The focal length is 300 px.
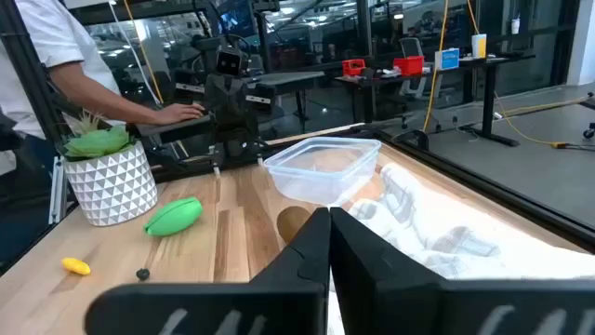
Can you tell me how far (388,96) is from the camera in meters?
3.86

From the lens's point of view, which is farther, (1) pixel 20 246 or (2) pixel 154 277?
(1) pixel 20 246

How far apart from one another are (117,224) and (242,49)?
0.40 metres

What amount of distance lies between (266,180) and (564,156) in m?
2.86

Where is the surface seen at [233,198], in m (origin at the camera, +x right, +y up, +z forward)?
(-0.134, -0.060, 0.580)

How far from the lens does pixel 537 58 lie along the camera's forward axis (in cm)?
397.3

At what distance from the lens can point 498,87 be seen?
13.354 ft

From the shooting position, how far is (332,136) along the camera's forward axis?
852 millimetres

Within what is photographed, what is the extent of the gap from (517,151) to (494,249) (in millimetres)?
2978

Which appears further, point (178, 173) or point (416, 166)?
point (178, 173)

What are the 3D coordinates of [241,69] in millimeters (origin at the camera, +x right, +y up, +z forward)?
(-117, 184, 564)

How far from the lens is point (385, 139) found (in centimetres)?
75.7

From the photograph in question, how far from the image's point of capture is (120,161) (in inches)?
20.65

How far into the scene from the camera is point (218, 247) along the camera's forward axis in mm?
431

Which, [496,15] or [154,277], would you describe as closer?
[154,277]

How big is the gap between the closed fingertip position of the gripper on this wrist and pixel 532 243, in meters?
0.30

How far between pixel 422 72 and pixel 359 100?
0.58 metres

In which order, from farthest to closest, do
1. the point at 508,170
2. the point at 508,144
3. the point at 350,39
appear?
the point at 350,39 > the point at 508,144 > the point at 508,170

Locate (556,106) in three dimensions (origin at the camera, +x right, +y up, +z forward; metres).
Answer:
(3.066, 0.739, 3.613)

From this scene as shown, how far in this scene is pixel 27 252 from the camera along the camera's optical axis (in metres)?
0.49

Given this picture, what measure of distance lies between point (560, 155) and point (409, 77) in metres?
1.41

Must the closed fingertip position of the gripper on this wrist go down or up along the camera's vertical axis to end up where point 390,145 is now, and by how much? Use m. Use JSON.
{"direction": "up", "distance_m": 0.071}

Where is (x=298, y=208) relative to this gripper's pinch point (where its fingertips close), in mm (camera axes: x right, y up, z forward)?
(-17, -38, 302)

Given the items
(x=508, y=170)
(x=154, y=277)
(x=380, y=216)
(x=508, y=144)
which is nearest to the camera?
(x=380, y=216)

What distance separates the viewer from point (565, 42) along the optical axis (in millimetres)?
3905

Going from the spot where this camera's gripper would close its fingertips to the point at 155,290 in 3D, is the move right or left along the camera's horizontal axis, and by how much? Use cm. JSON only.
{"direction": "left", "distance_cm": 2.8}

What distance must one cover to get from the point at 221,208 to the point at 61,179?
35.2cm
